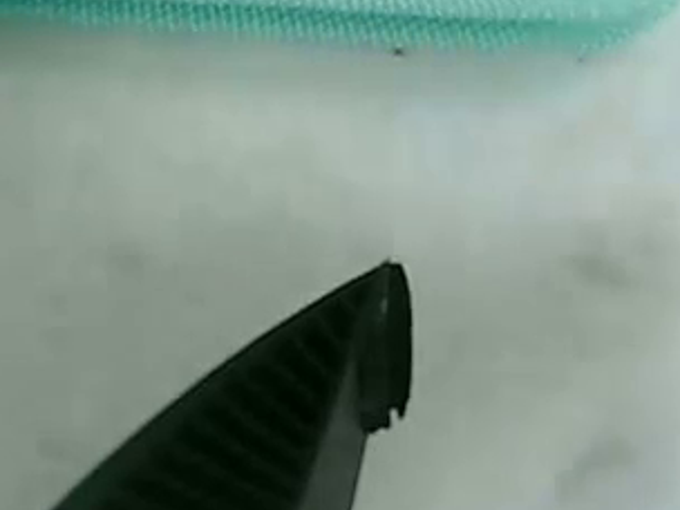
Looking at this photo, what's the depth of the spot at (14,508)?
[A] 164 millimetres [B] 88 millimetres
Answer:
A
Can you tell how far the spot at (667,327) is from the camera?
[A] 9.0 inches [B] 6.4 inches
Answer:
B
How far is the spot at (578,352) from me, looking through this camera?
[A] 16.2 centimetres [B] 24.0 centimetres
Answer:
A
